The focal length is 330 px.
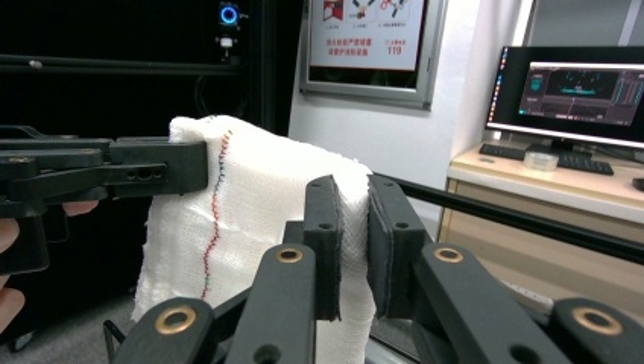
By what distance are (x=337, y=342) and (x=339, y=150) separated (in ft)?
4.66

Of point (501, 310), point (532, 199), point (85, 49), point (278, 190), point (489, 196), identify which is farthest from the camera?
point (489, 196)

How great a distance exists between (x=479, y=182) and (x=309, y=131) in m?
0.79

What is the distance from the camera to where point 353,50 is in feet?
4.38

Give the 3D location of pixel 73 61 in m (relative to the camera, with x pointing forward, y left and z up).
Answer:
(0.886, 0.670, 0.326)

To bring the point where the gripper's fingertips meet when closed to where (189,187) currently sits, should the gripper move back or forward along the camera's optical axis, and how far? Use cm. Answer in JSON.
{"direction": "forward", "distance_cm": 4.2}

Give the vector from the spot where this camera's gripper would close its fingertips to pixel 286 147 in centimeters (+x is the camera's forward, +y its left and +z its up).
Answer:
(3.9, 2.5, 2.2)

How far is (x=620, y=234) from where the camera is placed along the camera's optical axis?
0.95 m

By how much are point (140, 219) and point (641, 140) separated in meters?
1.96

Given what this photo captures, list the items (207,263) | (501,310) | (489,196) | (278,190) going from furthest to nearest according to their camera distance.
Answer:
(489,196) → (207,263) → (278,190) → (501,310)

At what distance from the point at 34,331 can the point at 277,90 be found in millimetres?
1294

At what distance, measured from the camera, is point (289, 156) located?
142 mm

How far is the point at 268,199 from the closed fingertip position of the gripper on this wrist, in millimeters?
47

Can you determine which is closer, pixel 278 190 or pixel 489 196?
pixel 278 190

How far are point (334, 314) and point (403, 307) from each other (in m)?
0.02

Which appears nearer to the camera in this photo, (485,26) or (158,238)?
(158,238)

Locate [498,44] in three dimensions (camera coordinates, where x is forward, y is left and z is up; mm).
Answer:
(1355, -734, 568)

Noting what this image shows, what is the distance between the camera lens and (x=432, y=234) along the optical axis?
1.33m

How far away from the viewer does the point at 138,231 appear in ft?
4.64

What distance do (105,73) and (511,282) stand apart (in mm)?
1517

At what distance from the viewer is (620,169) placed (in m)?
1.19

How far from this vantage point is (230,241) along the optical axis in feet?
0.52

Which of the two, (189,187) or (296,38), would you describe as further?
(296,38)

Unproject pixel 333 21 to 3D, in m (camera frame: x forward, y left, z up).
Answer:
(1.357, -0.050, 0.660)

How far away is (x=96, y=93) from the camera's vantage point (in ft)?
3.35

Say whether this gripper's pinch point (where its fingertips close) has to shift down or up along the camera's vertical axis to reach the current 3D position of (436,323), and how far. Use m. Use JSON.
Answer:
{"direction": "down", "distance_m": 0.020}

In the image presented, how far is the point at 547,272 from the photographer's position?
1.13m
